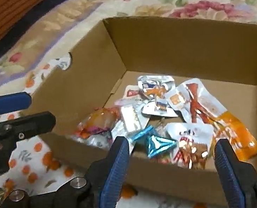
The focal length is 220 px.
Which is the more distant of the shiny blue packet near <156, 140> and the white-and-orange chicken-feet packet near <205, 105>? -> white-and-orange chicken-feet packet
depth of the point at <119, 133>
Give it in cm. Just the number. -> 33.1
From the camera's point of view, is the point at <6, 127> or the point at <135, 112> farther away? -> point at <135, 112>
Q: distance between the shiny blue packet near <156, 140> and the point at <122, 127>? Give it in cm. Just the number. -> 8.2
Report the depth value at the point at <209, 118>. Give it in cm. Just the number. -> 30.6
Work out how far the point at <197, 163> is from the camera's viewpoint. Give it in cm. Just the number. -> 24.9
